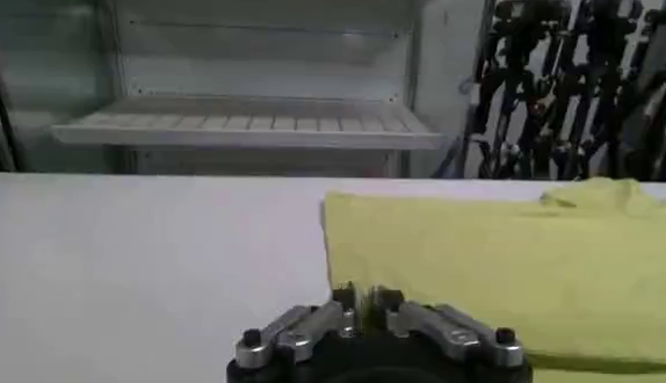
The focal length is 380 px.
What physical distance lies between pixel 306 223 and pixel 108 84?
104.3 cm

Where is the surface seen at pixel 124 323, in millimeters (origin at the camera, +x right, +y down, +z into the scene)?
(-137, 86, 251)

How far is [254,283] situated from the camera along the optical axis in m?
0.29

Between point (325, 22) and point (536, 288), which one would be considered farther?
point (325, 22)

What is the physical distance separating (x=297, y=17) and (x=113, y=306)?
1076mm

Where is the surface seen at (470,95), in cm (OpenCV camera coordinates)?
(29.4, -20.4, 81.3)

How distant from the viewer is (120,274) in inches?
11.77

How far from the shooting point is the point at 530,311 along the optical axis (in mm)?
274

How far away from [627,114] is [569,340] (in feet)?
4.44

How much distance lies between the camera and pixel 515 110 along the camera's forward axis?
3.396 ft

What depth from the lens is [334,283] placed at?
0.29m

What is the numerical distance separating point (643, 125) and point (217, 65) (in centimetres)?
140.4

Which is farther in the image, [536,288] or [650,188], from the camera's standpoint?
[650,188]

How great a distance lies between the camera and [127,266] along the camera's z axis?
1.013 feet

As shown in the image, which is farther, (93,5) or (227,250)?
(93,5)

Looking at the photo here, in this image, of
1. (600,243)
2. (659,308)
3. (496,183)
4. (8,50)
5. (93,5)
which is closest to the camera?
(659,308)

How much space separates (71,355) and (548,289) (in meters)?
0.34

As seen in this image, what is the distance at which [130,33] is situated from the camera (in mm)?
1130

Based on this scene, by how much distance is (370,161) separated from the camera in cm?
132.1

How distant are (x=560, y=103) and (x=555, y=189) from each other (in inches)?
29.01

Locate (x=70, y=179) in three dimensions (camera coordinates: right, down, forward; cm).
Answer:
(-31.4, -1.4, 46.5)

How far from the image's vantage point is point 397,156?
51.07 inches

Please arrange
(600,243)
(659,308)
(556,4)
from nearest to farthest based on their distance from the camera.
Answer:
(659,308) → (600,243) → (556,4)
